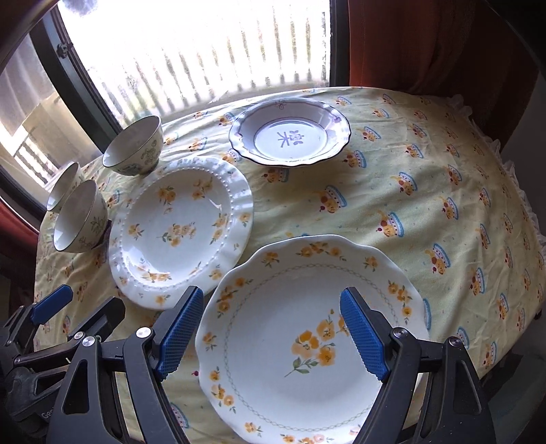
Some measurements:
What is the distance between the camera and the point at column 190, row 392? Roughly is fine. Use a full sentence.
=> The point at column 190, row 392 appears at a camera distance of 17 cm.
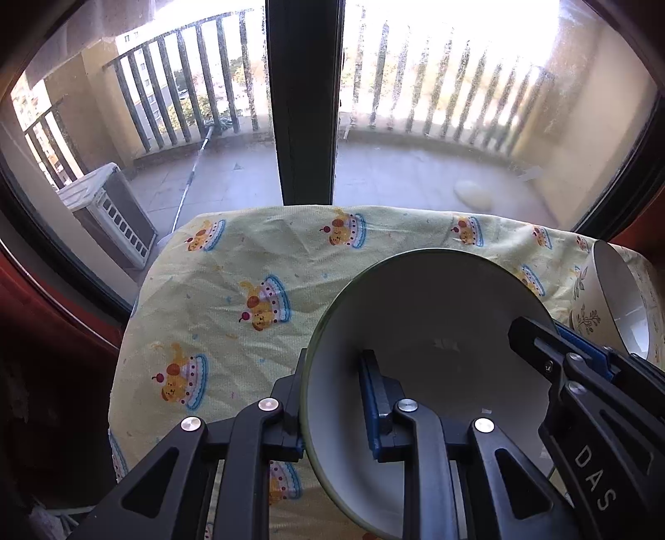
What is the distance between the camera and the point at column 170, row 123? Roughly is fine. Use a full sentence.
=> The point at column 170, row 123 appears at a camera distance of 132 cm.
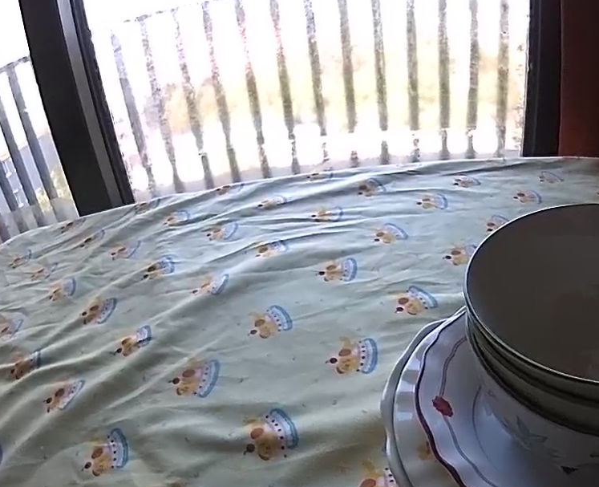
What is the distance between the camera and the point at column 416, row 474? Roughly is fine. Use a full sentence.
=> The point at column 416, row 474 appears at a camera distance of 21 cm.
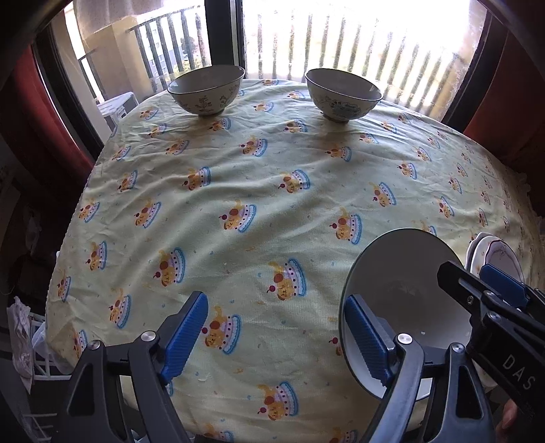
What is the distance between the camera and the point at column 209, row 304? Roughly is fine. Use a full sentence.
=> The point at column 209, row 304 appears at a camera distance of 18 cm.
